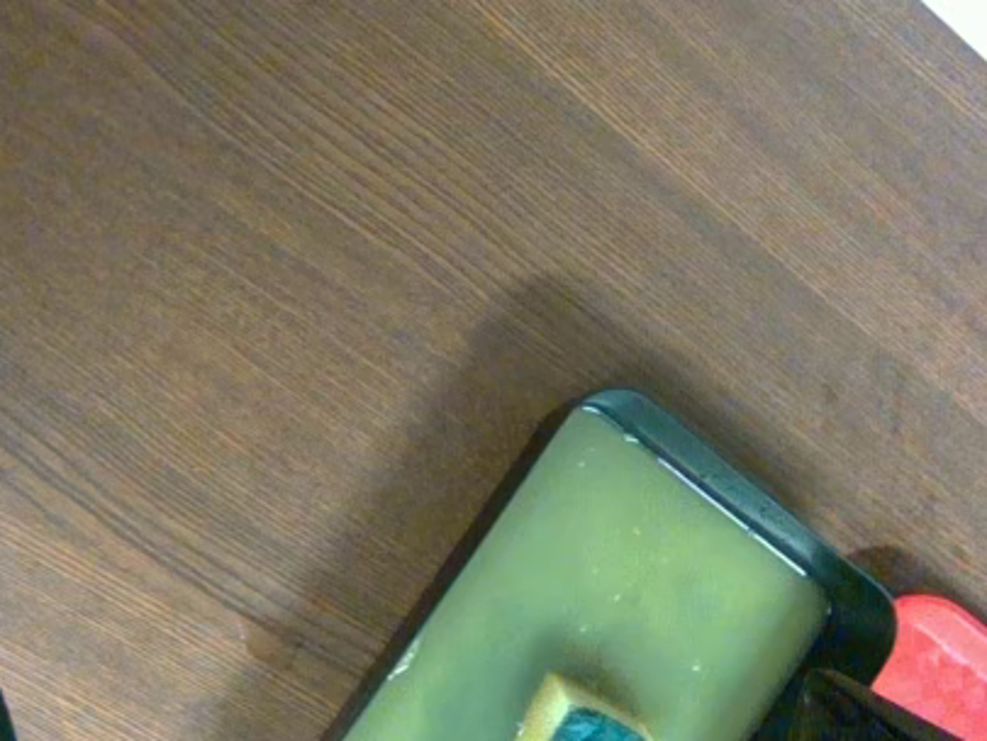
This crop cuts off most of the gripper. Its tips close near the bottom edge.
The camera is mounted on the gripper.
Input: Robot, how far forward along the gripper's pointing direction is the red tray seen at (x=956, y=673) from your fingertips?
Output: About 235 millimeters.
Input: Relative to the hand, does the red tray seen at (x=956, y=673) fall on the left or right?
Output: Right.
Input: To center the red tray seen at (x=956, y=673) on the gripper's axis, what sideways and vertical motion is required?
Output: 277 millimeters right and 209 millimeters down.
